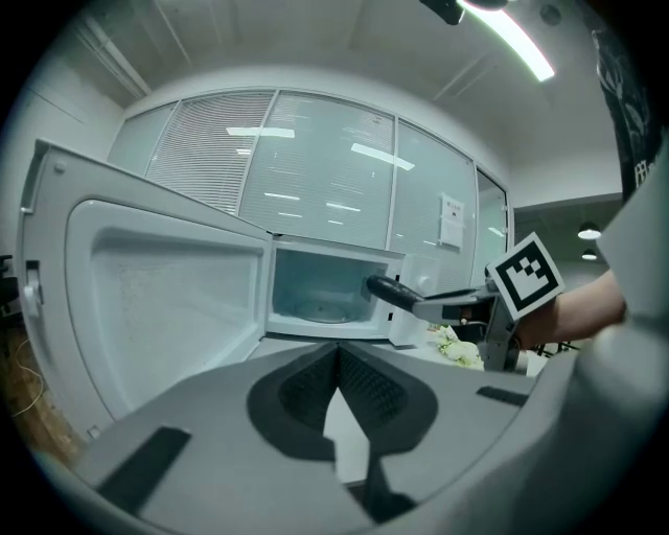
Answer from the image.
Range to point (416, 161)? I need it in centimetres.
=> The depth is 114.3 centimetres.
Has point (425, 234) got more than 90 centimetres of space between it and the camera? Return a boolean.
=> True
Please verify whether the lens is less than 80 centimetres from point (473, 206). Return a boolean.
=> False
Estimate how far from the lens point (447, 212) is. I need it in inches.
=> I'd estimate 48.9 inches.
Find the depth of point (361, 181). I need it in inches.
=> The camera is 41.9 inches from point (361, 181).
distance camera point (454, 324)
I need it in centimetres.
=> Its depth is about 16.3 centimetres.
